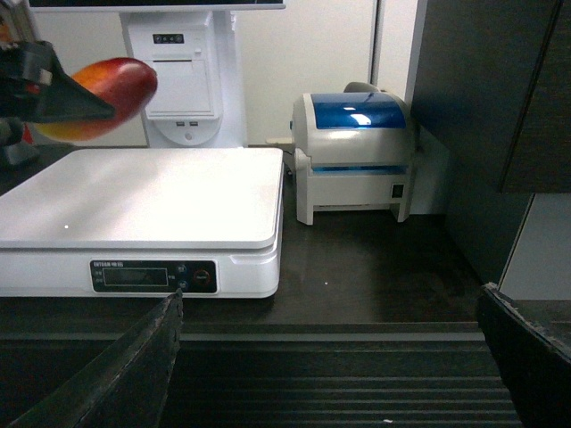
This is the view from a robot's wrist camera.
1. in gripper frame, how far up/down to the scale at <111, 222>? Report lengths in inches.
4.9in down.
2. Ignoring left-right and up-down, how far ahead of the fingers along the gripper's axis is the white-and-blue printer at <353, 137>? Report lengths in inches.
16.0in.
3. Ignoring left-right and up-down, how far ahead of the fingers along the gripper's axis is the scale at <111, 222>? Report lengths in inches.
10.1in.
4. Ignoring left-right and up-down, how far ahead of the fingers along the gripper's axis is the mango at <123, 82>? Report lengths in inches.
10.8in.
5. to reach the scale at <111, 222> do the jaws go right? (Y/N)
N.
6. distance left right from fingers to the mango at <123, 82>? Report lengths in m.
0.168m to the left.
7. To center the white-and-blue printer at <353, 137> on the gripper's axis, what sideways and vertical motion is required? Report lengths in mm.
69mm to the right, 76mm down.
